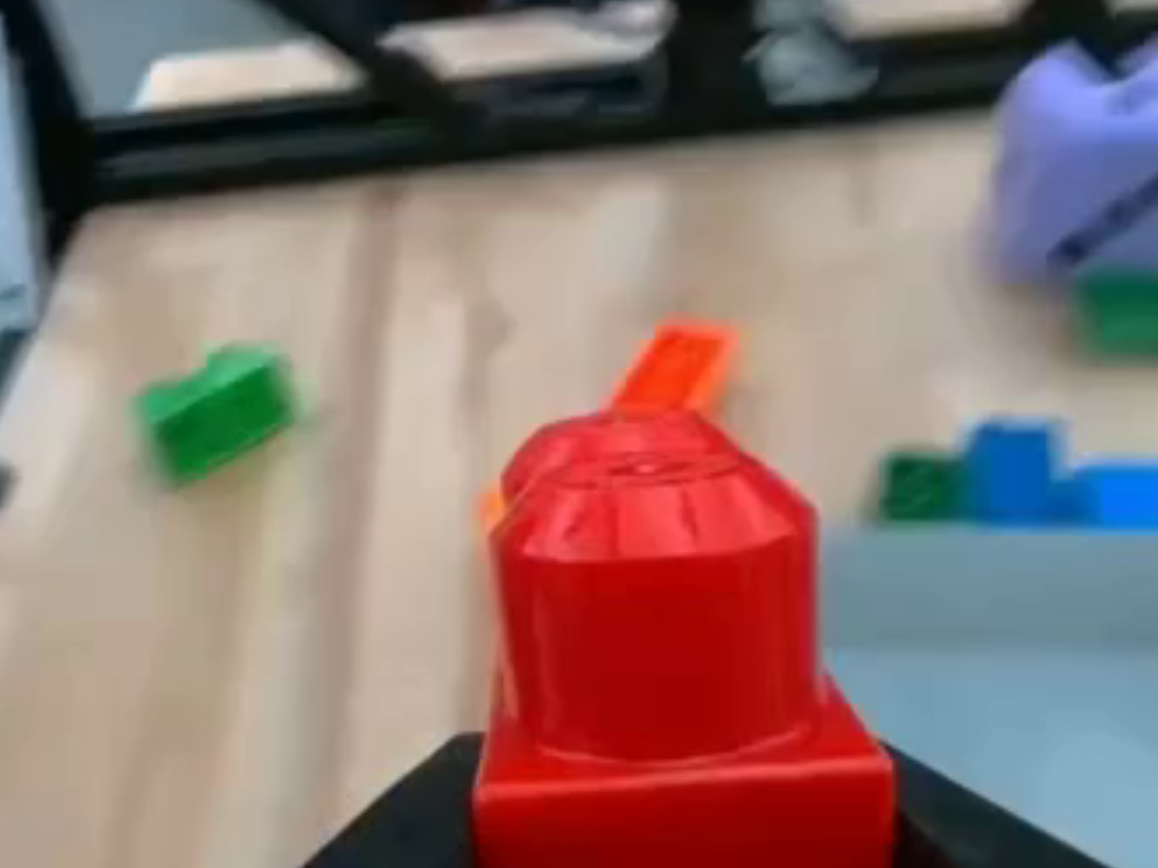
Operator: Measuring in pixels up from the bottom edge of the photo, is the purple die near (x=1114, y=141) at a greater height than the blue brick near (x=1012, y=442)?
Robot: Yes.
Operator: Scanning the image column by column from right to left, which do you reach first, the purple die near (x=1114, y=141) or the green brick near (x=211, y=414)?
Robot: The purple die.
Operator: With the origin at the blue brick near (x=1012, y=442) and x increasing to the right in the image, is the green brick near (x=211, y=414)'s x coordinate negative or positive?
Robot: Negative.
